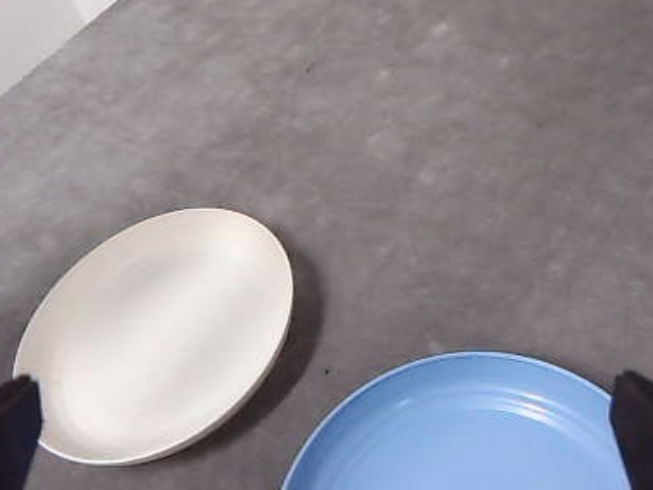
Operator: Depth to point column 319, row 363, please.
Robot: Roughly 48.4 cm.
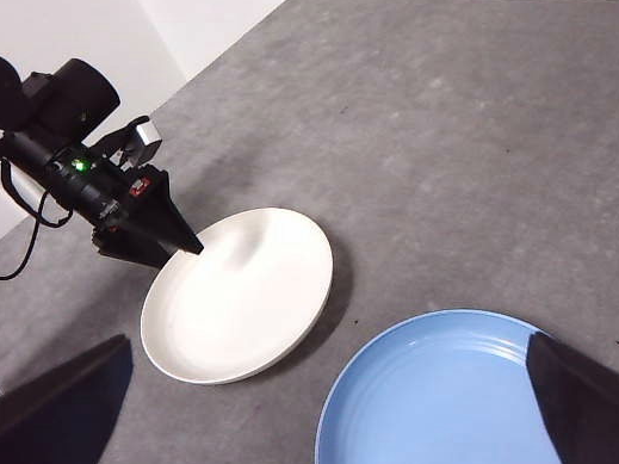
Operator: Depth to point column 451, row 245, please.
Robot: Roughly 48.7 cm.
